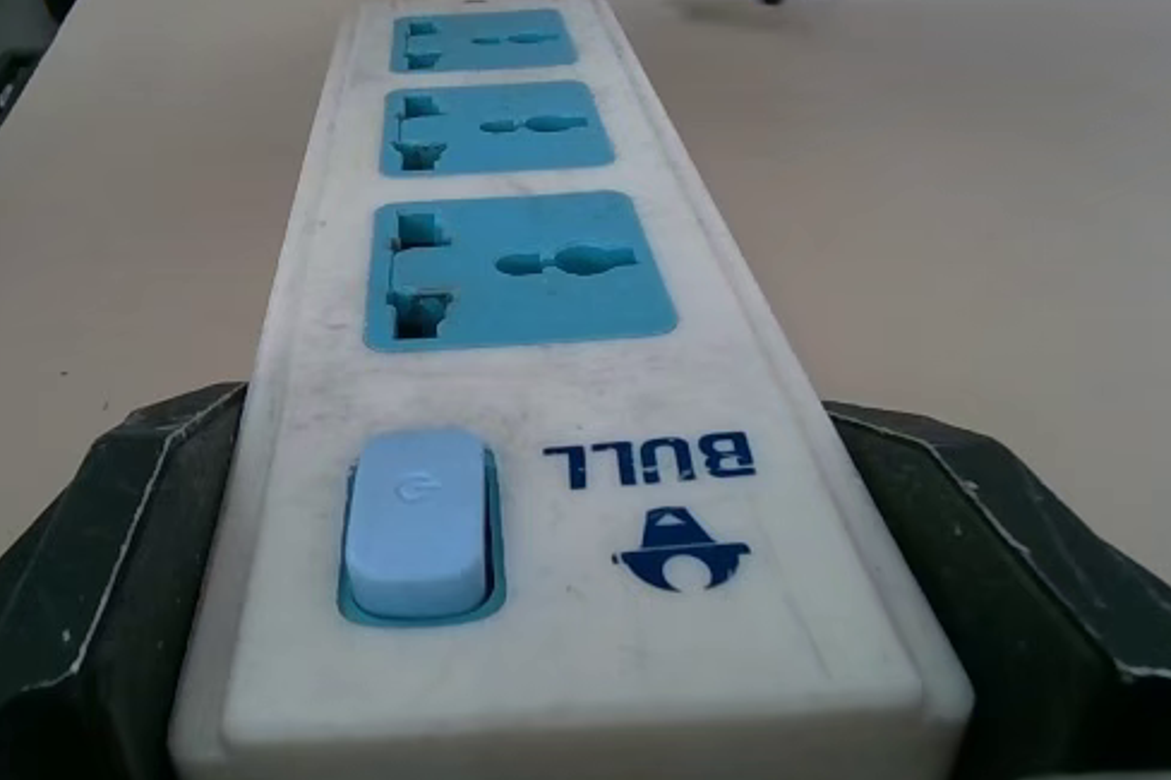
> To drag a cursor across this photo from the light-blue switch to the white power strip, which way would you move the mouse, right or left?
(a) left (b) right
(b)
> If a robot that mixes up left and right were told to grab the one on the right in this view, which of the white power strip or the light-blue switch would it grab?
(a) the light-blue switch (b) the white power strip
(a)
